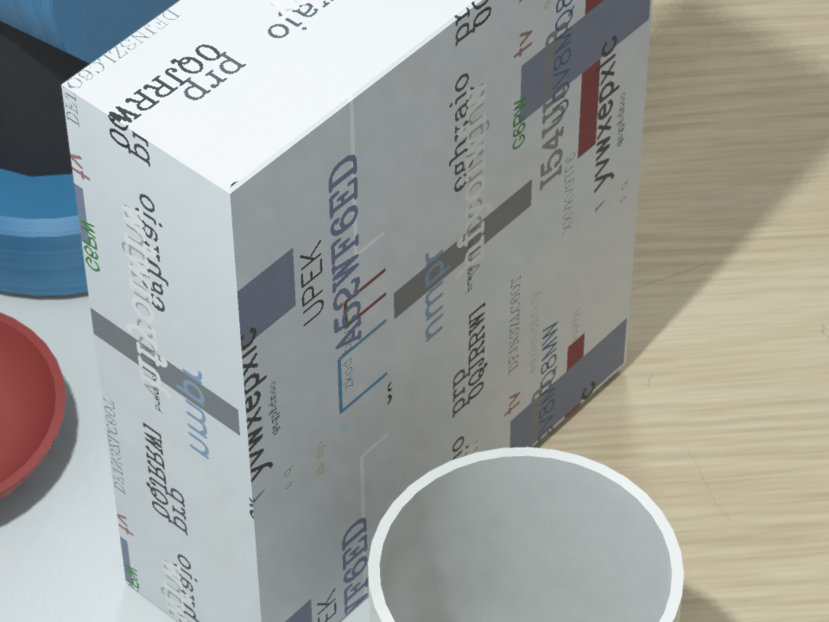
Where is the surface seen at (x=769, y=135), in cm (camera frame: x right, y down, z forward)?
(12.1, -6.0, 98.0)

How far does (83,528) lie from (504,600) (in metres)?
0.133

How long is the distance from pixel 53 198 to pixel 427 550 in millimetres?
196

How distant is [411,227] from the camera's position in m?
0.752

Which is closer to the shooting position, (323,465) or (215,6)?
(215,6)

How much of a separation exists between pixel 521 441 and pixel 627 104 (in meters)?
0.117

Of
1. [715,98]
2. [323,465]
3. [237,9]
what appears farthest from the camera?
[715,98]

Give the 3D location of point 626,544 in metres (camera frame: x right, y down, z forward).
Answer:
(0.057, 0.063, 0.781)

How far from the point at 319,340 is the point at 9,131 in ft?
0.653

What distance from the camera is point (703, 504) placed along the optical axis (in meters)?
0.871

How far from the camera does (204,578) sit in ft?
2.652

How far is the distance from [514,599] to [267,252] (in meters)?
0.166

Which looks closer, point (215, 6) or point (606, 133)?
point (215, 6)

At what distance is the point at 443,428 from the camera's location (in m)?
0.827

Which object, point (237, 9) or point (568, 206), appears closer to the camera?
point (237, 9)

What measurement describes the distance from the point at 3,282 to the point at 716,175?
24.0cm

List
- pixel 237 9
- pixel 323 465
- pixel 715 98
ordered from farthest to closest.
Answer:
pixel 715 98 → pixel 323 465 → pixel 237 9

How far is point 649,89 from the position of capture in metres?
0.995

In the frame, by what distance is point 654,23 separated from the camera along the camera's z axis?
1018 millimetres

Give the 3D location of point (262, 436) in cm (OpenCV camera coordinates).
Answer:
(-4.0, 3.3, 74.6)

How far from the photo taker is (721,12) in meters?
1.022

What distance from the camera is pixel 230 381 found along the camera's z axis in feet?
2.392

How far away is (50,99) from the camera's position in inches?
35.07
